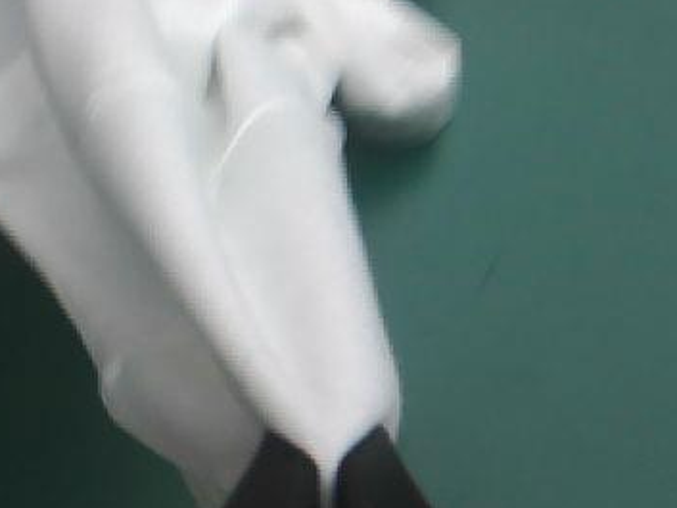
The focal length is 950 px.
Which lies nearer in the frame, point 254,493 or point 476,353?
point 254,493

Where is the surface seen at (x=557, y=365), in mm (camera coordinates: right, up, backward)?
(91, -46, -397)

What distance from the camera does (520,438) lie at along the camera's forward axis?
1.273ft

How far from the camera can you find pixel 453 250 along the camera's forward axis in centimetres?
41.1

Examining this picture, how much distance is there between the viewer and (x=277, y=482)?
0.327 ft

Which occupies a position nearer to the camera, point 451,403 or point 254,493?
point 254,493

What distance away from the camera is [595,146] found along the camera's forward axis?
42.5 centimetres

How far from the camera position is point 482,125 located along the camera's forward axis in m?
0.429

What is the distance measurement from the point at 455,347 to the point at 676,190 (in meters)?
0.121

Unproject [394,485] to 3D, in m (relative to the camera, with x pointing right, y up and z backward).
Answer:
(0.006, -0.024, -0.100)

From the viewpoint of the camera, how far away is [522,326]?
0.402 meters

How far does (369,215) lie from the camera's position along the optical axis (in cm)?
41.7

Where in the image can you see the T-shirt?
(202,114)

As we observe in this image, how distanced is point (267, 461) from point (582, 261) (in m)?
0.325

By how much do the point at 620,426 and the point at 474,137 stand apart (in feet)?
0.455

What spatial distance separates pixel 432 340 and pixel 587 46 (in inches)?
6.18

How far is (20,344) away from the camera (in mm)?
394
